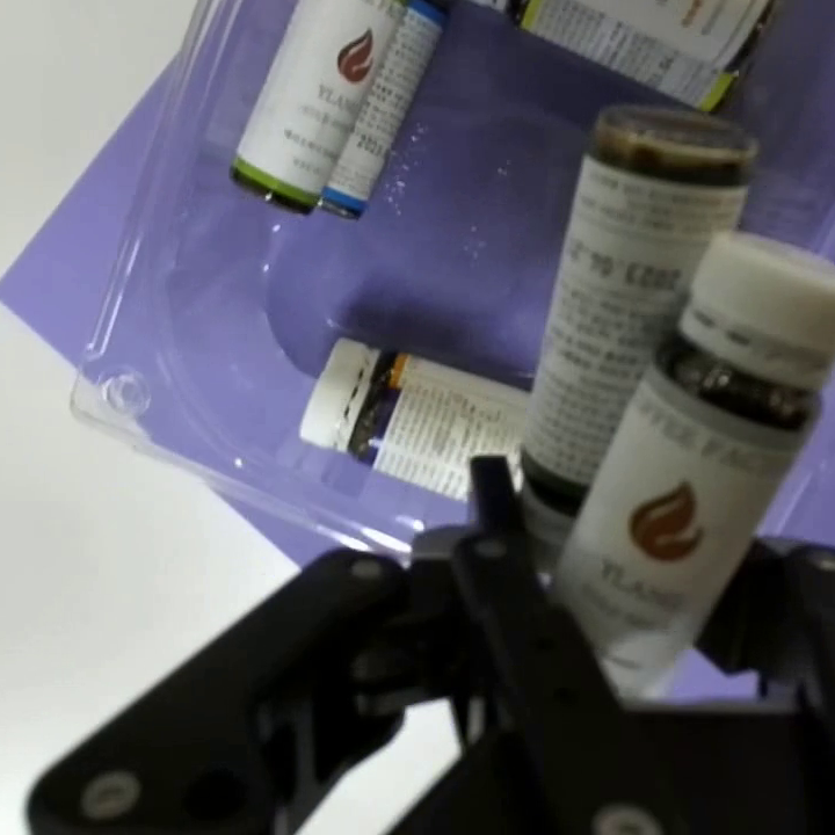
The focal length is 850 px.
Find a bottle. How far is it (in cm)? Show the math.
Location: (725, 404)
Endpoints: (621, 424), (770, 501)
Apparent size = √((770 − 621)² + (501 − 424)²) = 168 px
True size ≈ 2.2 cm
Depth = focal length × true size / apparent size = 850 × 2.2 / 168 = 11.1 cm
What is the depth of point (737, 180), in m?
0.12
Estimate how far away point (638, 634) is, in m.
0.12
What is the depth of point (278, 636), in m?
0.10
